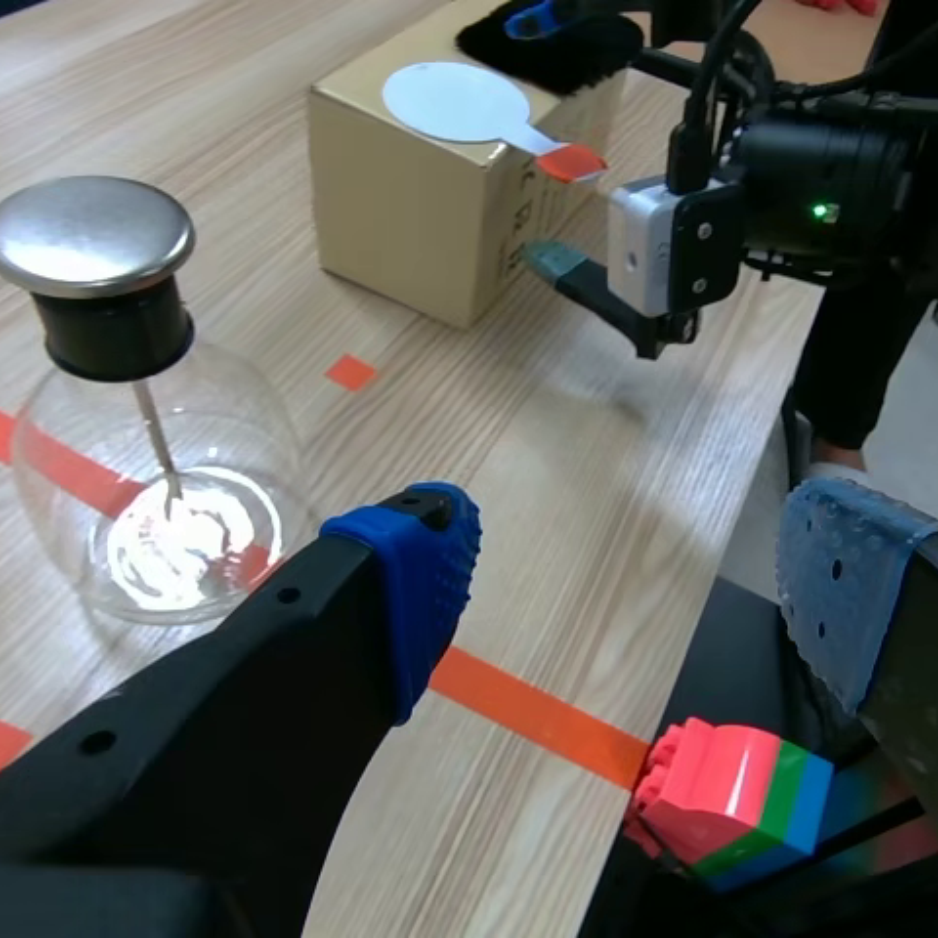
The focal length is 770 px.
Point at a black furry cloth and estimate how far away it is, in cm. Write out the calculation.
Position in the image: (596, 47)
Edges: (461, 31), (628, 63)
Size in pixels = sqrt((628 - 461)**2 + (63 - 31)**2) = 170 px
Real size ~ 8.7 cm
Depth = focal length * real size / size in pixels = 770 * 8.7 / 170 = 39.4 cm
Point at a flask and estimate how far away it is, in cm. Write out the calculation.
Position in the image: (155, 448)
Edges: (11, 457), (223, 351)
Size in pixels = sqrt((223 - 11)**2 + (457 - 351)**2) = 237 px
Real size ~ 7.0 cm
Depth = focal length * real size / size in pixels = 770 * 7.0 / 237 = 22.7 cm
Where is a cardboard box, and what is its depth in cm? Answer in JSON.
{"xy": [425, 219], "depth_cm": 36.8}
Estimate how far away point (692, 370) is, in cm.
42.5
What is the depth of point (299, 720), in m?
0.092
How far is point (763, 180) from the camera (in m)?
0.287
